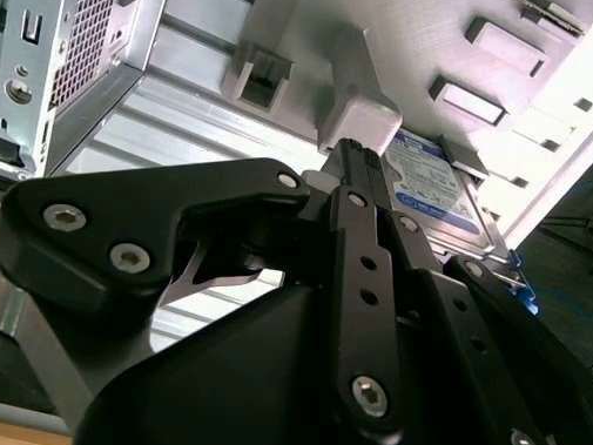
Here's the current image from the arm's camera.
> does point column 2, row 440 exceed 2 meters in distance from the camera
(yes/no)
no
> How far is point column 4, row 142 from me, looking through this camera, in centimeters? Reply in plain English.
Measured from the camera, point column 4, row 142 is 19.0 centimeters away.
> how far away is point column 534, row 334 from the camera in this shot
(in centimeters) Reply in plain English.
Measured from the camera, point column 534, row 334 is 10.3 centimeters away.
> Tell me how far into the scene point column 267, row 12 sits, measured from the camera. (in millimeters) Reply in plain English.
From the lens, point column 267, row 12 is about 309 millimeters away.
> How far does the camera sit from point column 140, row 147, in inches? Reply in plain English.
Relative to the camera, point column 140, row 147 sits at a depth of 15.0 inches.
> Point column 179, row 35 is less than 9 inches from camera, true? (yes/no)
no
